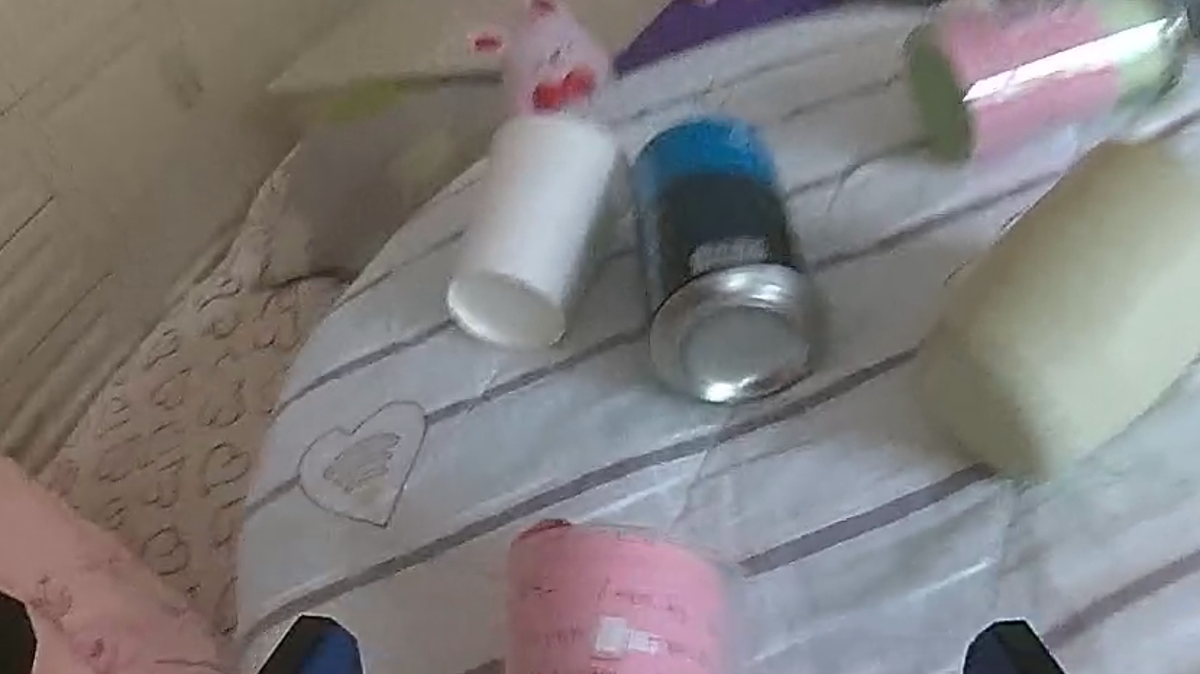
### please estimate depth for the pink cup near (620, 618)
I need it in centimeters. No need to be exact.
The distance from the camera to the pink cup near (620, 618) is 21 cm.

### how wide the blue can is in centimeters? No need to be exact.
The physical width of the blue can comes out to 6 cm.

### Depth of the blue can from the viewer in centimeters? No need to be exact.
The distance between the lens and the blue can is 30 cm.

